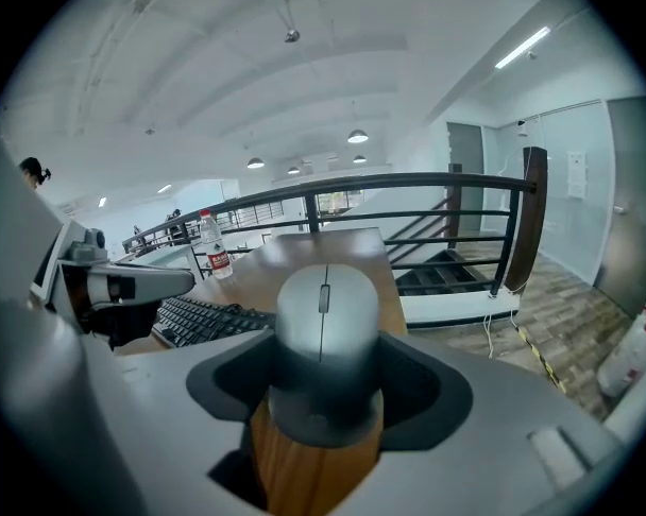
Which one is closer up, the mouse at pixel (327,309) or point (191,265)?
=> mouse at pixel (327,309)
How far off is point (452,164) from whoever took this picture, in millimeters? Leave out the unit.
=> 1640
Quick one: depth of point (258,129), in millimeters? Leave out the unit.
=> 4042
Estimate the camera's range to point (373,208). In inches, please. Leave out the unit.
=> 85.3
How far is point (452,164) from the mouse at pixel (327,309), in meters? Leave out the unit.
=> 2.679
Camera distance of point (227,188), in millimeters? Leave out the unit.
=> 5738
